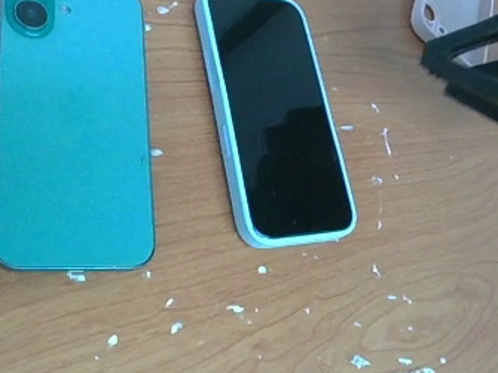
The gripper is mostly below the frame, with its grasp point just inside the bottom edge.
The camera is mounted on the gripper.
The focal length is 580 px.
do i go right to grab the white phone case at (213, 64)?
Nope.
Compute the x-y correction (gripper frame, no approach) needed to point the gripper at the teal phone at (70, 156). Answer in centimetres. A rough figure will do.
Left by 7 centimetres, down by 4 centimetres.
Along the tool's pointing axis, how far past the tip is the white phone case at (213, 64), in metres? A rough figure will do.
0.23 metres.
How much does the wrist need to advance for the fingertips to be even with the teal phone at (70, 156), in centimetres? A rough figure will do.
16 centimetres.
